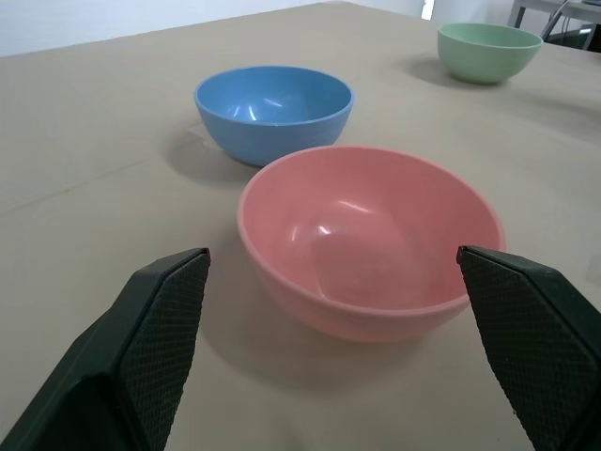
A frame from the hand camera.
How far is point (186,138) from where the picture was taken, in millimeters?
354 mm.
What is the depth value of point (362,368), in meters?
0.177 m.
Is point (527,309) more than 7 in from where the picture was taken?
Nope.
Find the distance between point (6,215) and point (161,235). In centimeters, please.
12.3 cm.
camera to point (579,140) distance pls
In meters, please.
0.370 m.
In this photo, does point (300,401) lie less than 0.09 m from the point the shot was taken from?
Nope.
